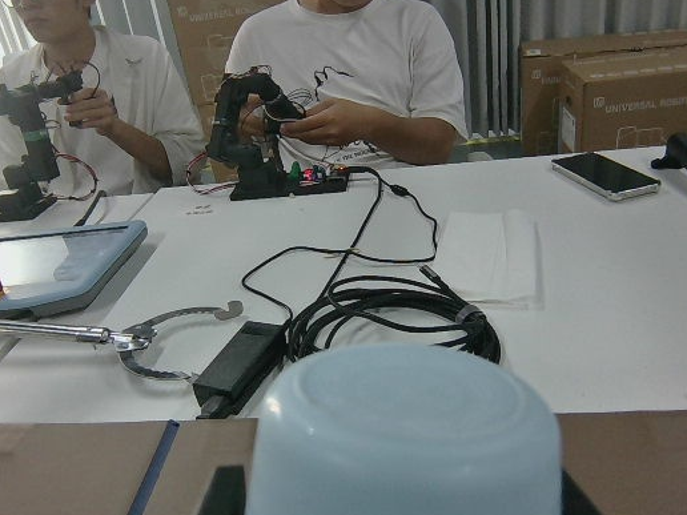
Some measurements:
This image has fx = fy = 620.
Input: Need depth of point (353, 213) from the camera. Tell me briefly.
Output: That's 940 millimetres.
Input: For this image, determine the depth of point (305, 218). Tell me briefly.
Output: Roughly 943 millimetres from the viewpoint.
Input: I need to know if point (119, 301) is closer than 1200 millimetres to the camera. True or false?
Output: true
Input: Which is closer to where the photo was taken from, point (125, 261) or point (57, 101)? Tell me briefly.
Output: Point (125, 261) is closer.
Input: is point (615, 208) behind point (537, 133) depth-wise
True or false?
Output: false
Input: I'm wondering how far point (125, 261) is from point (353, 213). Tell me briefly.
Output: Close to 340 millimetres.
